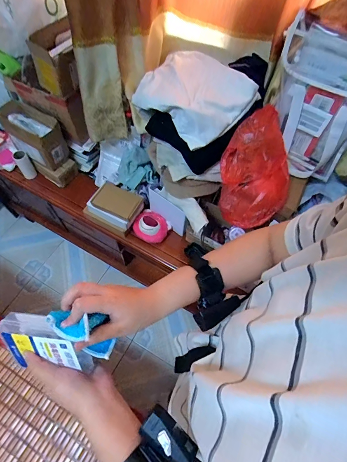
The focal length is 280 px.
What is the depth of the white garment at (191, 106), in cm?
69.6
